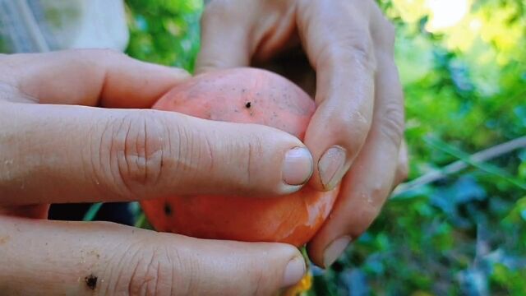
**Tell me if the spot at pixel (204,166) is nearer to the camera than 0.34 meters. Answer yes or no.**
yes

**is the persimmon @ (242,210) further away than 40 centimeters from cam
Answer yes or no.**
no

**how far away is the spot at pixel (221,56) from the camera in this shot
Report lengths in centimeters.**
about 33.3 centimeters

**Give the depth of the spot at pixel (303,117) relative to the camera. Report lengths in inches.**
about 11.1 inches

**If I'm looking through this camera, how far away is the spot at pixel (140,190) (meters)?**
about 0.245 meters

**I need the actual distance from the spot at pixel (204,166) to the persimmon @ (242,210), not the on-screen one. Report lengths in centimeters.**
about 2.4 centimeters

